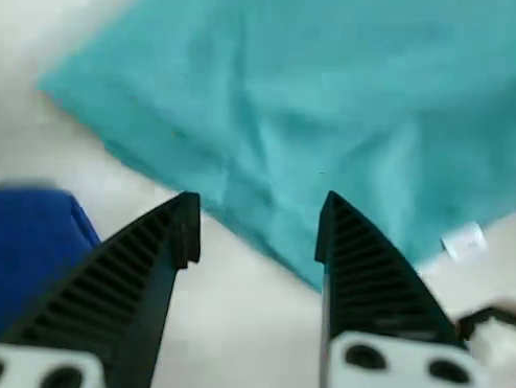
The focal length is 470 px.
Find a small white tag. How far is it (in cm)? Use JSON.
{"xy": [464, 244], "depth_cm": 19.6}
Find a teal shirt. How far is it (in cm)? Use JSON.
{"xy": [357, 77], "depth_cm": 14.1}
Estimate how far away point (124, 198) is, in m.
0.159
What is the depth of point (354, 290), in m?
0.090
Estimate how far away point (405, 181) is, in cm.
17.0
